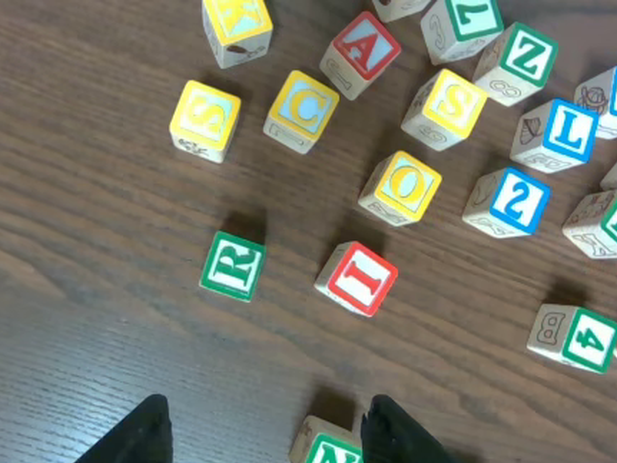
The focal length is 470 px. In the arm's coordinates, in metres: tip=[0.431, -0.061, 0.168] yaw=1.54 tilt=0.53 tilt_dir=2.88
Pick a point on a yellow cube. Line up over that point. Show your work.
Yellow cube: pixel (205, 119)
Spot straight below the gripper: (221, 333)
Gap right in the image: about -0.011 m
Gap up in the image: about 0.113 m
Image right, in the arm's axes = (cos(yaw), sin(yaw)) = (cos(1.54), sin(1.54)) = (0.031, 1.000)
Image up, in the arm's axes = (-sin(yaw), cos(yaw)) = (-1.000, 0.031)
Move = gap right * image right + gap up * image up = -0.011 * (0.031, 1.000) + 0.113 * (-1.000, 0.031) = (-0.113, -0.007) m
Goal = tip + move = (0.431, -0.061) + (-0.113, -0.007) = (0.318, -0.068) m
Distance to move = sqrt((-0.113)^2 + (-0.007)^2) = 0.113 m
Already lined up (within 0.02 m)? 0.113 >= 0.02, so no
